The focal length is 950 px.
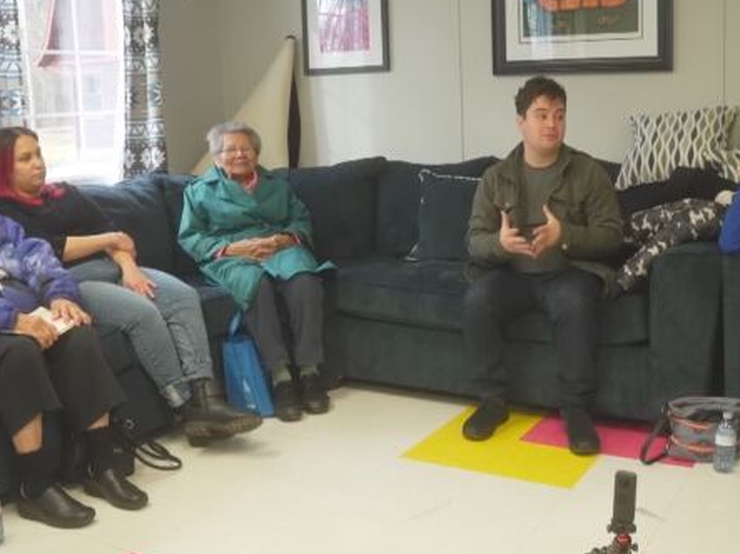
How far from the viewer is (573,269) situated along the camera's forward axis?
10.4 ft

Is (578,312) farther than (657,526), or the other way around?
(578,312)

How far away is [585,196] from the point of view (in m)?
3.24

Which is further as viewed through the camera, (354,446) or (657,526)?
(354,446)

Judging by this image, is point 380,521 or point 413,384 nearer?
point 380,521

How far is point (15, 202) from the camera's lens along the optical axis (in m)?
3.18

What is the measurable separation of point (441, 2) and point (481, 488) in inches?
96.6

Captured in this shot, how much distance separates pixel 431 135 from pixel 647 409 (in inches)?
74.0

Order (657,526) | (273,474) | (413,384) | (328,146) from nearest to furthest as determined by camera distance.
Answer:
(657,526) → (273,474) → (413,384) → (328,146)

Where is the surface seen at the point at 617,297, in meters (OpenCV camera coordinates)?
(0.82, 0.07, 3.11)

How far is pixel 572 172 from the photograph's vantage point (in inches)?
128

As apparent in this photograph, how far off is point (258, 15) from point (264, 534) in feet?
10.4

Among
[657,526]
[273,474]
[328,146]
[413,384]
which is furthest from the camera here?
[328,146]

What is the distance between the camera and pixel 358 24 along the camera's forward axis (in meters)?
4.61

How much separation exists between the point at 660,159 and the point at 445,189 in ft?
2.86

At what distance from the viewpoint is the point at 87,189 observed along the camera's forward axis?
12.3ft

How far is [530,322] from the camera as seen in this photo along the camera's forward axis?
3.24 metres

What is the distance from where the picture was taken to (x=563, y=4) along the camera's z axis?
400 cm

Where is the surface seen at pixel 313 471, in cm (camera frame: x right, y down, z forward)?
(-17, 60, 297)

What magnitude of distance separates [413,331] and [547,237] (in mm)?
694

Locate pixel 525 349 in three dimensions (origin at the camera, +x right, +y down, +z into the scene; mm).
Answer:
(540, 252, 3277)

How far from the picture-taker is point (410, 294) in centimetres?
349

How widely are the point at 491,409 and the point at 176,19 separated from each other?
2.77m
